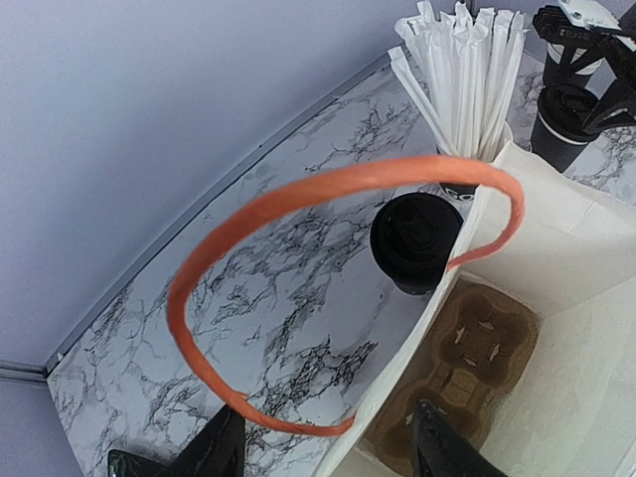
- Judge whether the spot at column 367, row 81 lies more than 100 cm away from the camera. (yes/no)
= No.
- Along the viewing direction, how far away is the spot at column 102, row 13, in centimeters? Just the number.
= 24.0
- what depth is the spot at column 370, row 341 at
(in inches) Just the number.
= 14.8
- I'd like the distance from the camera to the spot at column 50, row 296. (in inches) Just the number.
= 16.7
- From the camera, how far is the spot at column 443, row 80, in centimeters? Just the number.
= 26.2
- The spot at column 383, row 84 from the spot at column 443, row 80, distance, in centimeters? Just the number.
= 27.6
